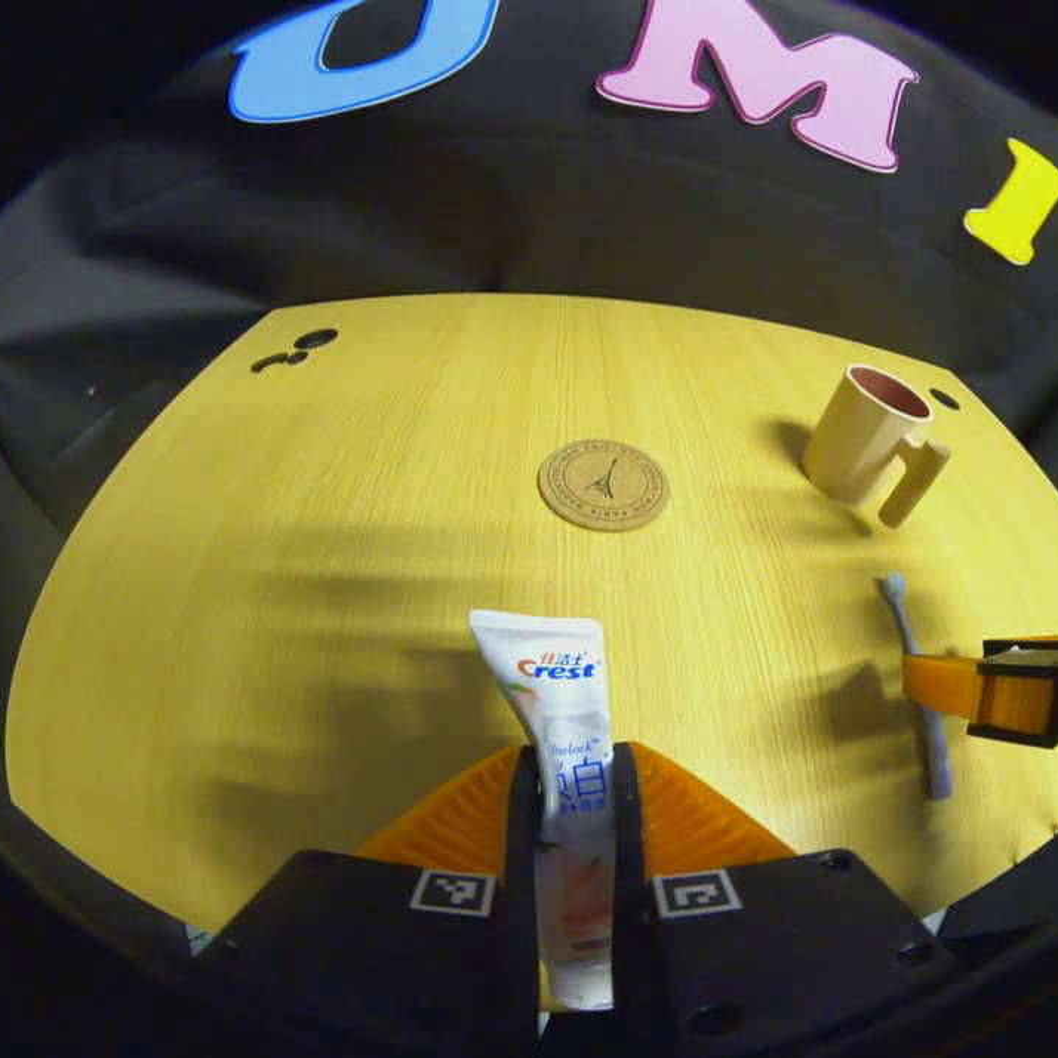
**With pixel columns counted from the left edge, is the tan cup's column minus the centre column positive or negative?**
positive

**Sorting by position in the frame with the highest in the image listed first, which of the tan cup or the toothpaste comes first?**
the tan cup

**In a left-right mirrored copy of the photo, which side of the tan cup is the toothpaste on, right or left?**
right

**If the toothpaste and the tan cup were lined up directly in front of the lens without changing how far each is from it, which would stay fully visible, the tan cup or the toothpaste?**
the toothpaste

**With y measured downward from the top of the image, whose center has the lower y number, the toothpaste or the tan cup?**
the tan cup

